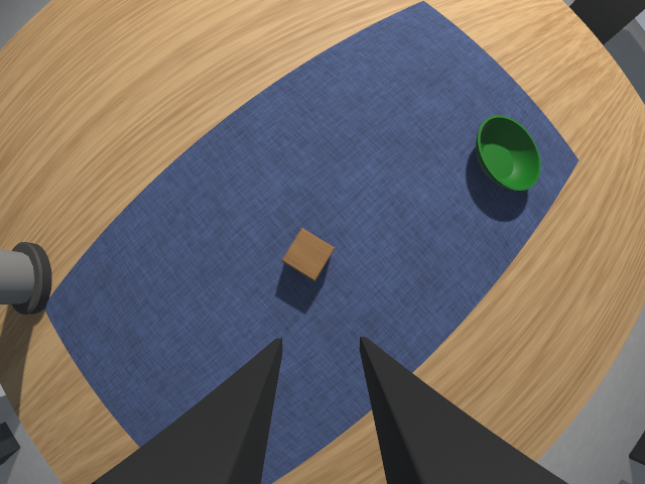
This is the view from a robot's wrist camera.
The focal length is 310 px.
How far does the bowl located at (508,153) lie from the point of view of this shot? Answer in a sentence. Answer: From where the picture was taken, the bowl located at (508,153) is about 311 mm away.
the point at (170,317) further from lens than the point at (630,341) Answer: Nope
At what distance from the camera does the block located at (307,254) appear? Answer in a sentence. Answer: Relative to the camera, the block located at (307,254) sits at a depth of 255 mm.
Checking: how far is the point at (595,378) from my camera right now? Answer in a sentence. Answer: The distance from the camera to the point at (595,378) is 286 mm.
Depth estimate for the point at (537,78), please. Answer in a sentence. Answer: Looking through the camera, the point at (537,78) is about 338 mm away.
